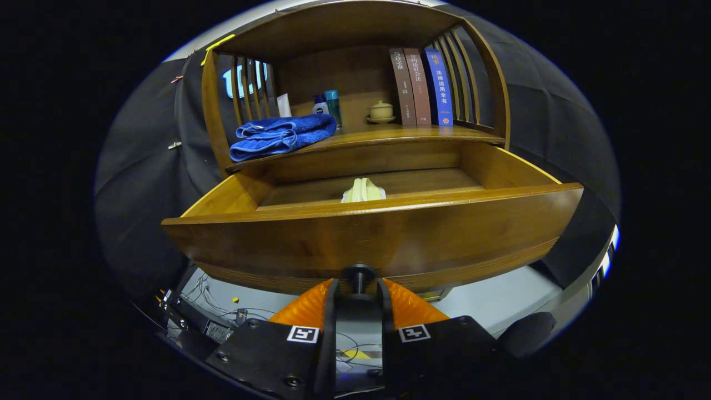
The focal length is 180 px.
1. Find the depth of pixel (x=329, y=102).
43.1 centimeters
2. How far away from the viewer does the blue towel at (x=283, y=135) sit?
26.3 centimeters
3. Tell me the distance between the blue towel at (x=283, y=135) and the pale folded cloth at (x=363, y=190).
17.4 centimeters
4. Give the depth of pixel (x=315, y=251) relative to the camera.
13.3 centimeters
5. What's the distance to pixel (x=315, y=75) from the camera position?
42.7 centimeters
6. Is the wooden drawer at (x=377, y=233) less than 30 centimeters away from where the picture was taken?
yes
